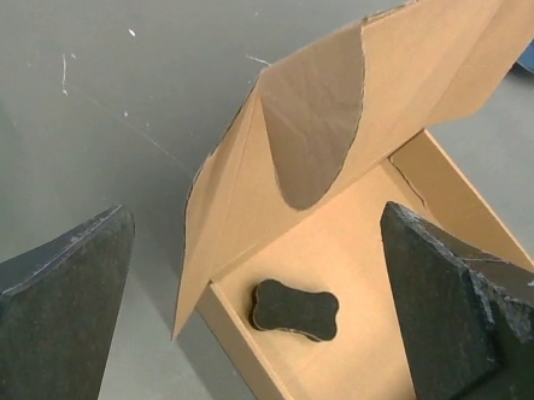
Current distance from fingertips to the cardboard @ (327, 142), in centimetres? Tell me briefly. 3.2 centimeters, roughly.
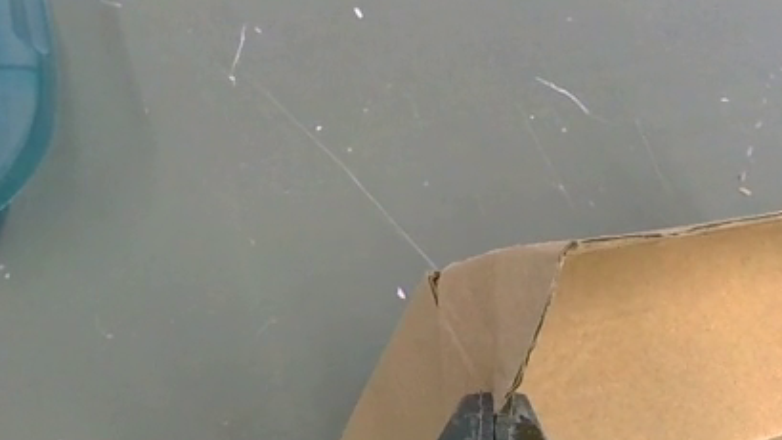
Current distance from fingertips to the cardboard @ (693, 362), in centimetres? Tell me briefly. 7.0 centimeters, roughly.
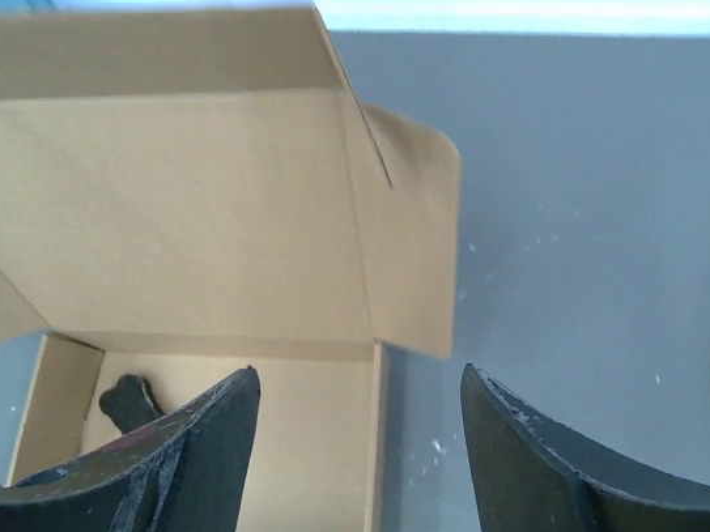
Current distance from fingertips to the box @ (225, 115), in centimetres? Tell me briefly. 13.2 centimeters, roughly.
